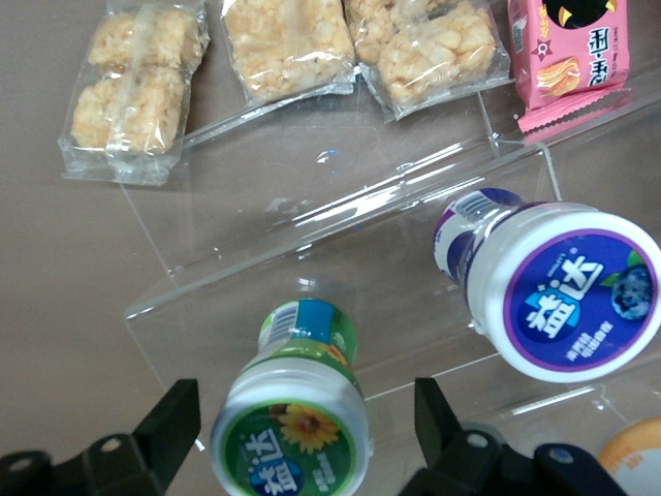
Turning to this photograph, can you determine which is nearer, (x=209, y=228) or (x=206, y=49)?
(x=206, y=49)

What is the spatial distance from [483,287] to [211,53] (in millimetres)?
236

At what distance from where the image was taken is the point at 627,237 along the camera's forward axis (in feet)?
0.368

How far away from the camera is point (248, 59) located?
0.227m

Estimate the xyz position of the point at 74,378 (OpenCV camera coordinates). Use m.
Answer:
(-0.212, 0.106, 0.320)

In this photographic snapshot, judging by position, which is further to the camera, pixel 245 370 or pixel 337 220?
pixel 337 220

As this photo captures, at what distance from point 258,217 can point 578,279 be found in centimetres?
21.4

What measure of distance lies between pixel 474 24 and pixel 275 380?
0.199 metres

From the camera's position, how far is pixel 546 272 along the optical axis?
0.115 m

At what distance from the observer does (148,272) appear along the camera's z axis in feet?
0.979

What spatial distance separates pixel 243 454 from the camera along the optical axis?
0.435 feet

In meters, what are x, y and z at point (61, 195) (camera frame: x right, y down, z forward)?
(-0.200, -0.039, 0.288)

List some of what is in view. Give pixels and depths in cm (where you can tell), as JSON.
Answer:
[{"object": "green gum", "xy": [293, 415], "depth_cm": 12.9}, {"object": "blue-lidded gum bottle", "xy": [554, 284], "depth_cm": 11.6}, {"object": "clear acrylic riser", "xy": [341, 222]}]

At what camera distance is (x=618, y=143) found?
26.9 cm

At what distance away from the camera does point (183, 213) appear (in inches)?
11.28

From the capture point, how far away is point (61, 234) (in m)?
0.294

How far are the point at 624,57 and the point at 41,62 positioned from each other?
0.353 meters
